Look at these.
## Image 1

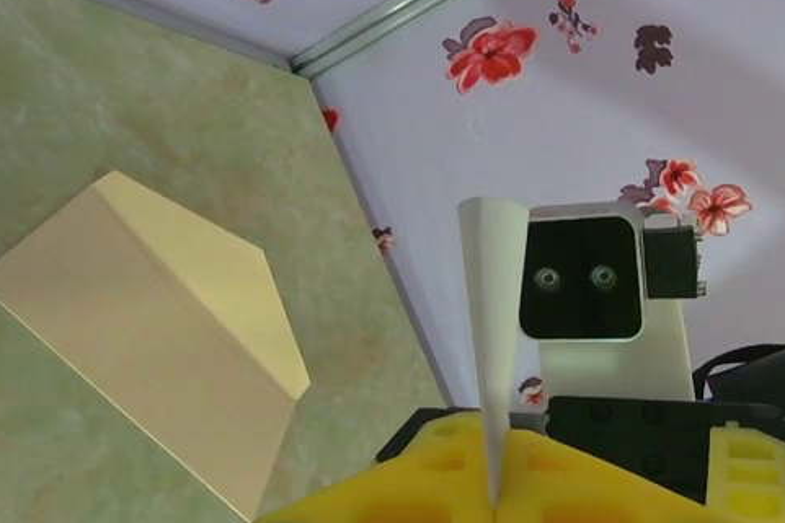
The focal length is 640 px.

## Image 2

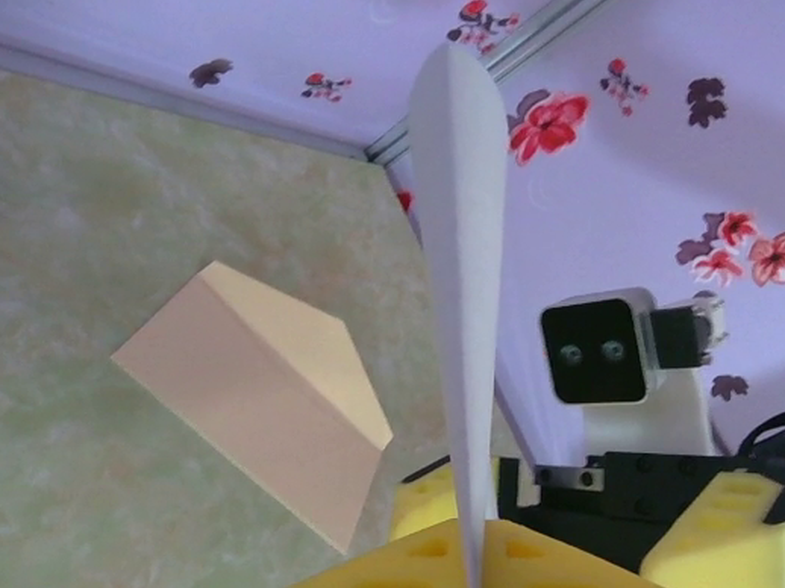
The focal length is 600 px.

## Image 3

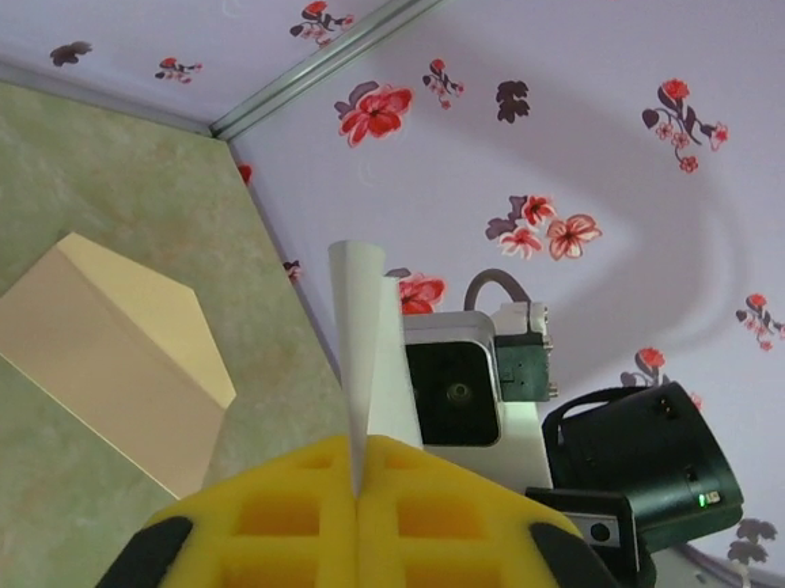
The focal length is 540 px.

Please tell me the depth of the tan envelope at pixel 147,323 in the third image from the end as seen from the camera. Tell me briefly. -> About 41.1cm from the camera.
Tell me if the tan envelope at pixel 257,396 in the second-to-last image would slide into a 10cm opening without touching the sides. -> No
